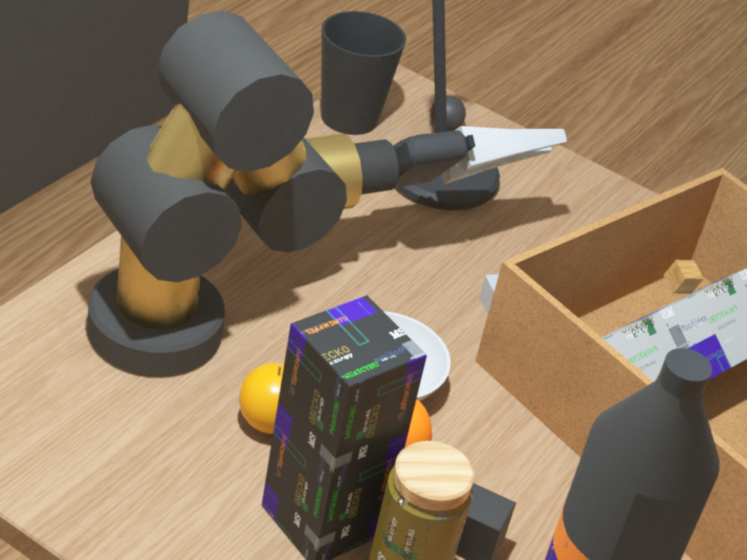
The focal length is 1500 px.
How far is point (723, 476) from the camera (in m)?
1.18
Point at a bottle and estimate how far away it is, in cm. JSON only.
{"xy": [643, 472], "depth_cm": 95.9}
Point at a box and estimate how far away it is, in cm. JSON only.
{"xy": [340, 426], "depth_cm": 107.0}
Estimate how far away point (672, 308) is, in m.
1.33
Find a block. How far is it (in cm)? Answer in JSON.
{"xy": [683, 276], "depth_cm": 139.6}
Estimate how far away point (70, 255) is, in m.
2.66
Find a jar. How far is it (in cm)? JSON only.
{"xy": [424, 504], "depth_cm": 108.5}
